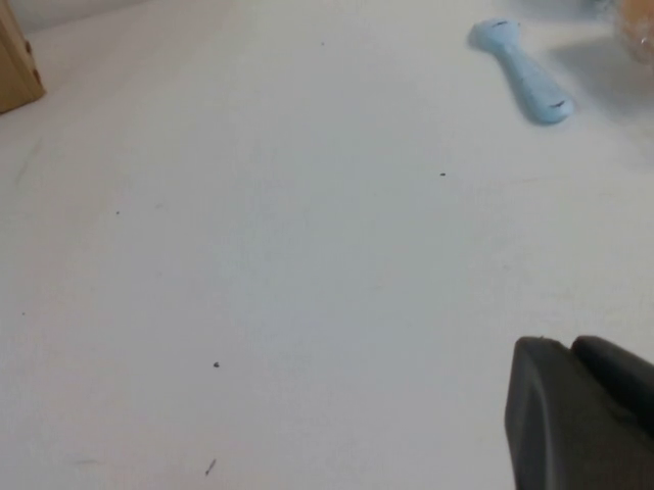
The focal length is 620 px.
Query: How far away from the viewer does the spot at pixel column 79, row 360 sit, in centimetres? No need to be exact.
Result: The depth is 31 centimetres.
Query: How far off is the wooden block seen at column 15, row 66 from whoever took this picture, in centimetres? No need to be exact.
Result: Around 51 centimetres.
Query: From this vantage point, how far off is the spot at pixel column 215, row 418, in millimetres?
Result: The depth is 269 millimetres.
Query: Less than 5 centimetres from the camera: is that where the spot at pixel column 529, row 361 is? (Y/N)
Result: N
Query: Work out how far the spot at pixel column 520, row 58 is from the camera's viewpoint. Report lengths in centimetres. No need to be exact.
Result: Estimated at 44 centimetres.
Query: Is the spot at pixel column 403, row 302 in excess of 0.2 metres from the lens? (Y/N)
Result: Y
